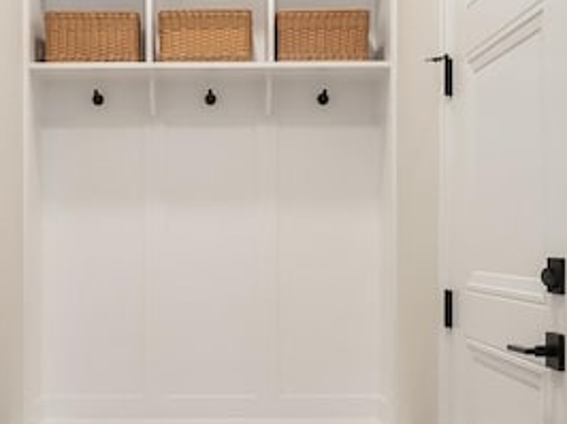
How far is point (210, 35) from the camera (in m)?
3.461
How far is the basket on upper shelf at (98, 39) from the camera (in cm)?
343.9
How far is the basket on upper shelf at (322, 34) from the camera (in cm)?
346.3
